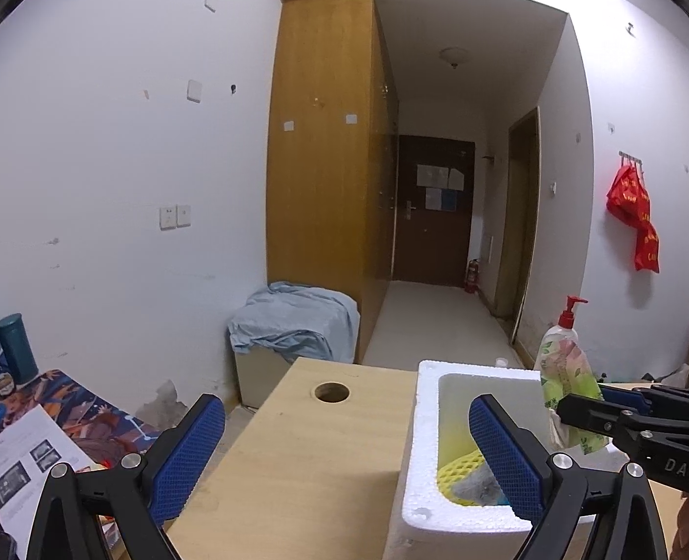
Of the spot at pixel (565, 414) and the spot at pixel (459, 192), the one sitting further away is the spot at pixel (459, 192).
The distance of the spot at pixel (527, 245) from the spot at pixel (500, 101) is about 186 centimeters.
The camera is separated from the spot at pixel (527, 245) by 230 centimeters.
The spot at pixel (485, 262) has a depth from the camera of 352 centimeters.
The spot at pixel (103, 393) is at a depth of 67 centimeters.
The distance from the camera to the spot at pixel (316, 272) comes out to 176 centimeters.
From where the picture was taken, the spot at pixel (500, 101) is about 271 centimeters away.
